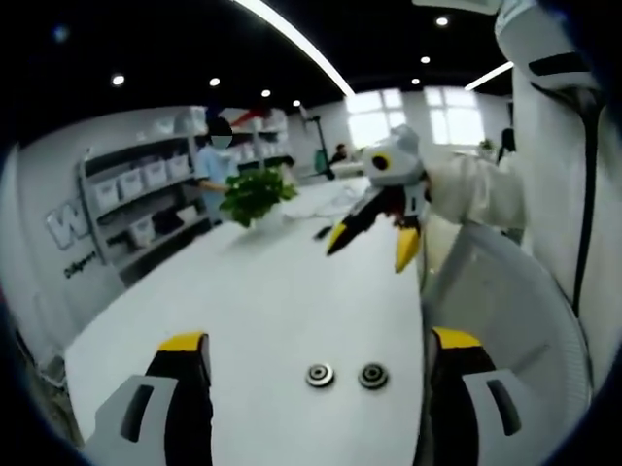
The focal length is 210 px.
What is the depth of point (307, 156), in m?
5.091
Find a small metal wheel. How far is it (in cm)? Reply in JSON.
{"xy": [321, 374], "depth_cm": 26.0}
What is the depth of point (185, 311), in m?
0.494
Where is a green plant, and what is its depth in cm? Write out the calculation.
Position in the image: (256, 189)
Edges: (225, 211), (280, 175)
Apparent span = sqrt((280 - 225)^2 + (211 - 175)^2) = 66 px
Real span ≈ 28.3 cm
Depth = focal length * real span / apparent span = 210 * 28.3 / 66 = 90.0 cm
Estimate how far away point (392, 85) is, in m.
3.863
